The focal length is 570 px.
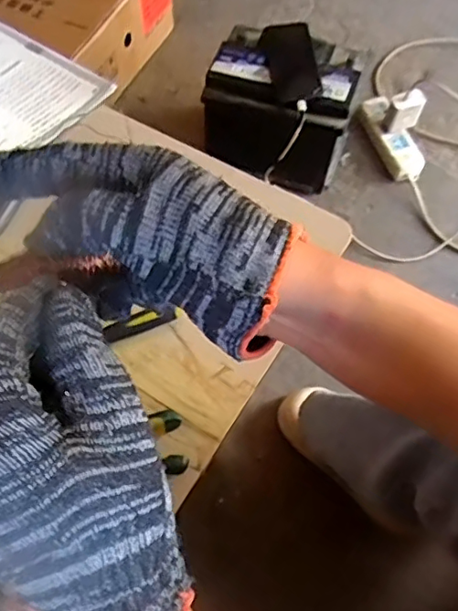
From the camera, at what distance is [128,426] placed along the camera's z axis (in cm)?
19.6

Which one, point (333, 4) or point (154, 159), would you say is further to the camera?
point (333, 4)

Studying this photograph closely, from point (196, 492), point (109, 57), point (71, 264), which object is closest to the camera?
point (71, 264)

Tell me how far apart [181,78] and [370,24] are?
0.410 meters

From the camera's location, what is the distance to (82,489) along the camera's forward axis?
178 millimetres

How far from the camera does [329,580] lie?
0.778 metres

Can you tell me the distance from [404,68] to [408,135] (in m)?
0.178

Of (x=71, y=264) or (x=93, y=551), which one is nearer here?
(x=93, y=551)

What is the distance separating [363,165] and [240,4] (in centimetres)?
45.7

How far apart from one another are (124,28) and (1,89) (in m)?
0.594

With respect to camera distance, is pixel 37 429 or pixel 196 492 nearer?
pixel 37 429

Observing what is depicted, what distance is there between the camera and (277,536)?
80.7cm

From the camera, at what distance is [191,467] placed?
1.358 ft

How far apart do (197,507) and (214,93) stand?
644 millimetres

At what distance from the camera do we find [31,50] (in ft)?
1.966

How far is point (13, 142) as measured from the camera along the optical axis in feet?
1.763

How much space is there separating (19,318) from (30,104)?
1.415 ft

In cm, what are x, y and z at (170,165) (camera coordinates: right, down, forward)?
(-2.6, -5.8, 24.7)

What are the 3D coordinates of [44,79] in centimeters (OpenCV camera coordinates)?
(-18.5, -22.2, 57.6)

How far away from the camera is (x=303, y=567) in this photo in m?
0.788

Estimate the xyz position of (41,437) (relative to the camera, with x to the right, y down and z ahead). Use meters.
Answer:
(-0.061, 0.043, 0.176)

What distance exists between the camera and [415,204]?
103.4 cm

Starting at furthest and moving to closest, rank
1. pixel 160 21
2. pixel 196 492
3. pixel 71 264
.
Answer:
pixel 160 21, pixel 196 492, pixel 71 264
